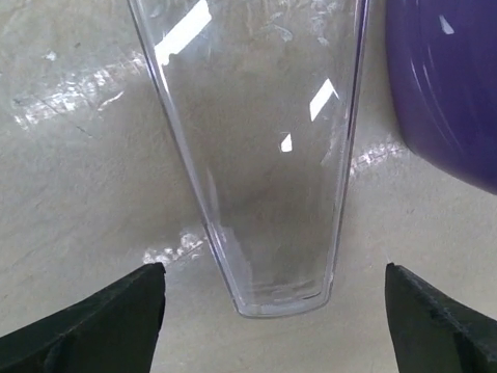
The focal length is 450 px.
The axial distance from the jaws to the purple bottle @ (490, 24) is 2.6 inches.
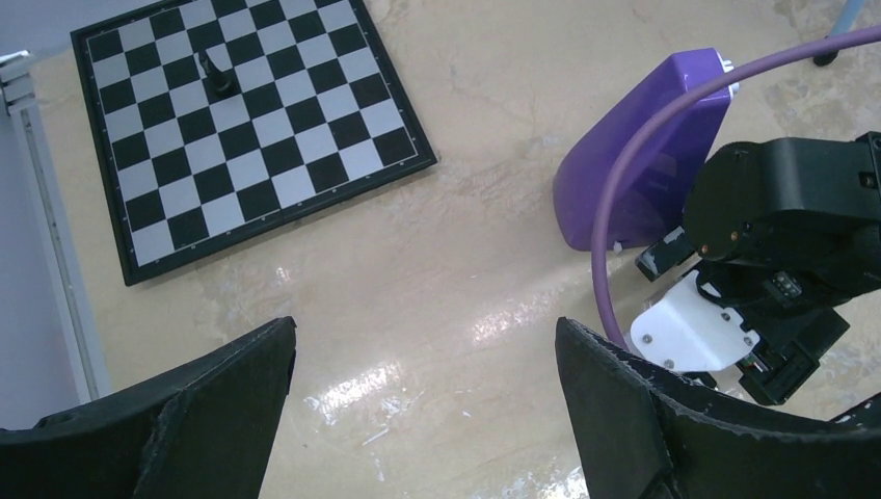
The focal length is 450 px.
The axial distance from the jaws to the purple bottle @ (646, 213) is 7.3 inches.
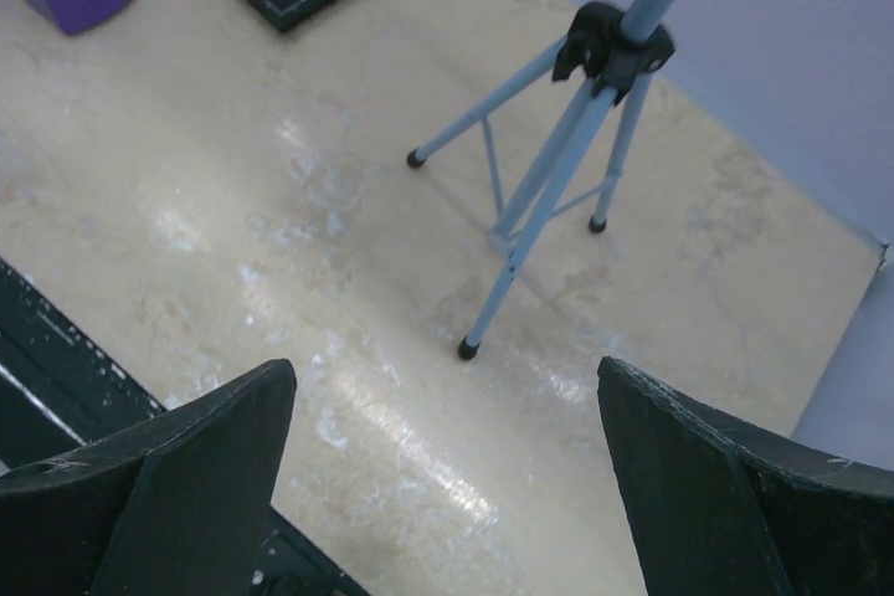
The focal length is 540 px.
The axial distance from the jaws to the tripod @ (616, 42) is 9.2 inches.
